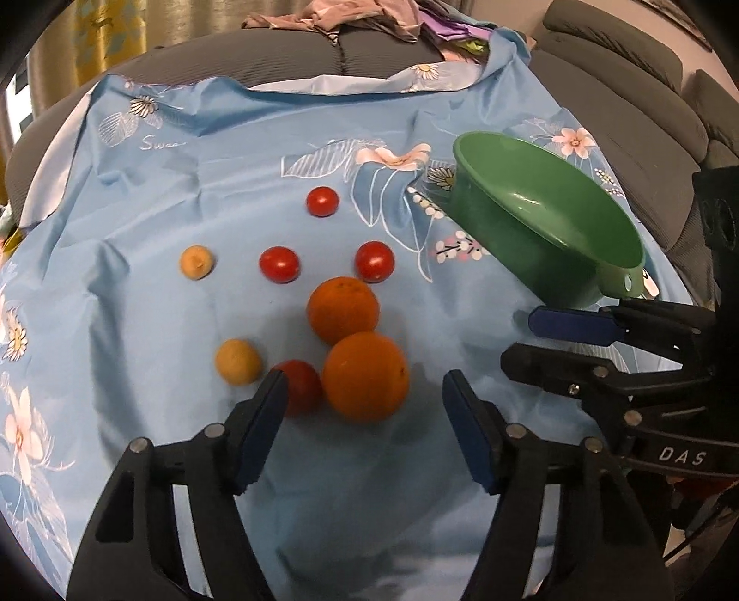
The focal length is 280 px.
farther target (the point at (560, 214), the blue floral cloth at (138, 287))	point at (560, 214)
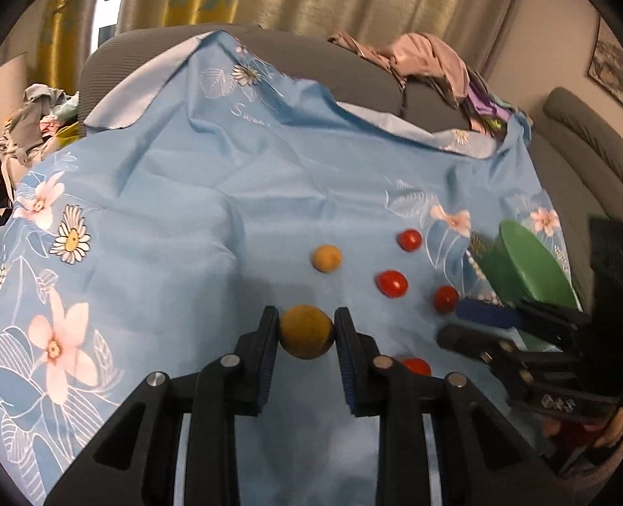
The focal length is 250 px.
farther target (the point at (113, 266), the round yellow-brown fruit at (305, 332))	point at (113, 266)
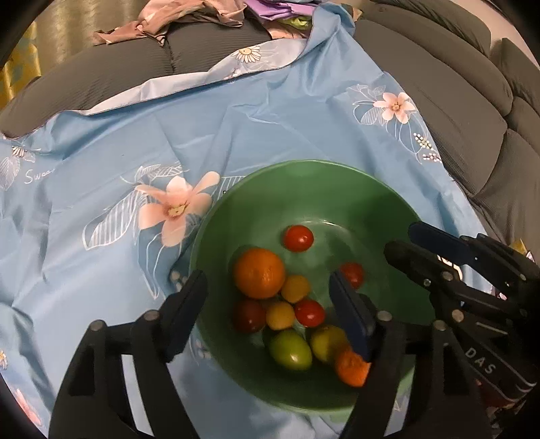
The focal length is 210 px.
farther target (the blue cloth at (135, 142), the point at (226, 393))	blue cloth at (135, 142)
